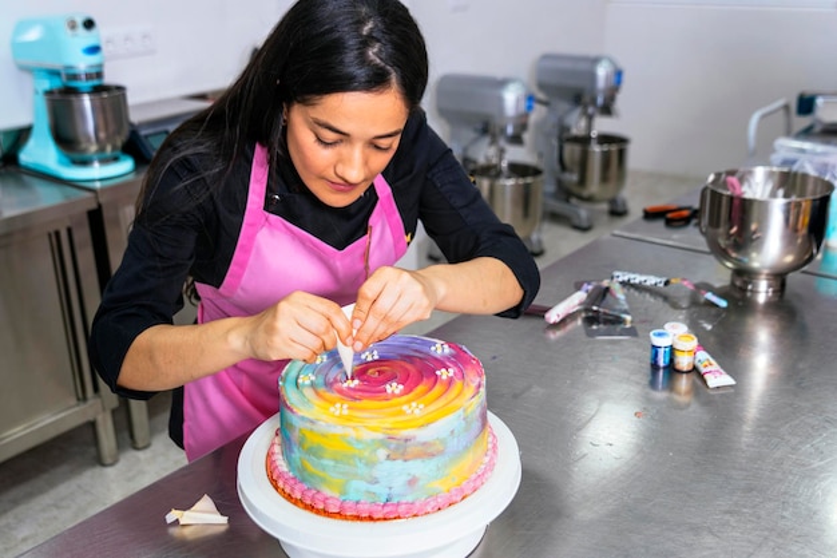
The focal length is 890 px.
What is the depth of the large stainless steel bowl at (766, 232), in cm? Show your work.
Edge pixels: (698, 226), (826, 226)
Actual size: about 24.7 cm
Size in pixels = 826 - 698 = 128 px
Distance = focal length * actual size / size in pixels = 890 * 24.7 / 128 = 171.7 cm
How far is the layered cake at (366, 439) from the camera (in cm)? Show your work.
Edge pixels: (268, 447), (495, 447)
Actual size: about 26.0 cm
Size in pixels = 495 - 268 = 227 px
Distance = focal length * actual size / size in pixels = 890 * 26.0 / 227 = 101.9 cm
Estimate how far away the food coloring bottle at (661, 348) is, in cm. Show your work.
Edge pixels: (661, 328), (661, 368)
Actual size: about 6.6 cm
Size in pixels = 368 - 328 = 40 px
Distance = focal length * actual size / size in pixels = 890 * 6.6 / 40 = 146.8 cm
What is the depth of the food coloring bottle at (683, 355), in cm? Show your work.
Edge pixels: (685, 332), (685, 372)
Actual size: about 6.5 cm
Size in pixels = 372 - 332 = 40 px
Distance = focal length * actual size / size in pixels = 890 * 6.5 / 40 = 144.6 cm
